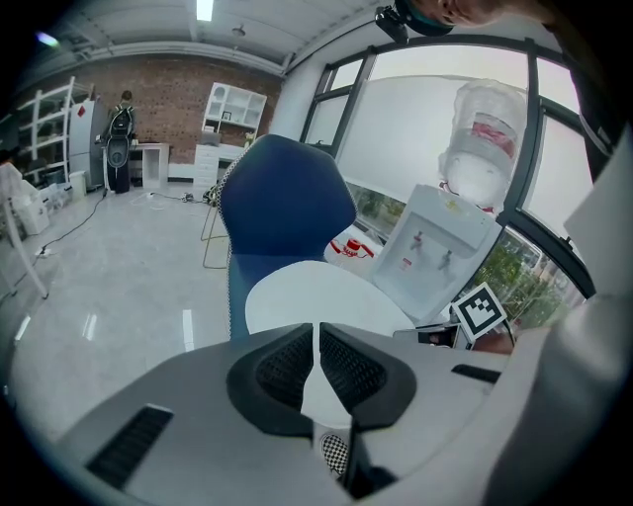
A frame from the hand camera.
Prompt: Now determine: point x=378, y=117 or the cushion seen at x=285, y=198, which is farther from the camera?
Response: point x=378, y=117

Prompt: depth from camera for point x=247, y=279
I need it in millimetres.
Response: 404 millimetres

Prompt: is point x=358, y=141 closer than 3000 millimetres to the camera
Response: yes

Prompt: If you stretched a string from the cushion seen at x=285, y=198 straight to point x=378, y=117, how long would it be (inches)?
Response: 63.4 inches

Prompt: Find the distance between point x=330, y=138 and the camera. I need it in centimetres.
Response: 173.2 centimetres

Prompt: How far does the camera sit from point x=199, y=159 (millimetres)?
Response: 1894 millimetres

